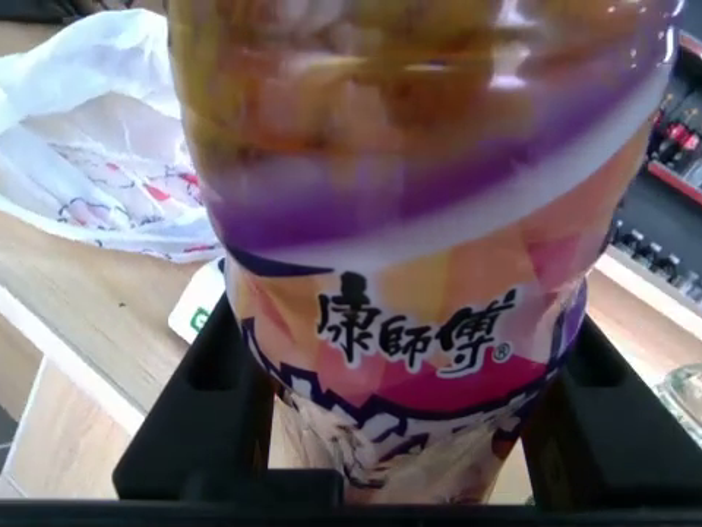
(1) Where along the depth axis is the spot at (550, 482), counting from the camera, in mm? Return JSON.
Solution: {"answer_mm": 82}
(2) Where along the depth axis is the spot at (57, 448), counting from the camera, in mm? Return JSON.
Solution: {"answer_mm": 313}
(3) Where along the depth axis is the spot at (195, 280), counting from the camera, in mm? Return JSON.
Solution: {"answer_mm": 338}
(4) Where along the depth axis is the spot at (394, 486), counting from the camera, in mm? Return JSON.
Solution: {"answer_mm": 87}
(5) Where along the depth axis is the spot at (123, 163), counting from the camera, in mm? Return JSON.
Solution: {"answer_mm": 525}
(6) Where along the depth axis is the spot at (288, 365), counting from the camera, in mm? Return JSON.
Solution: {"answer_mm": 75}
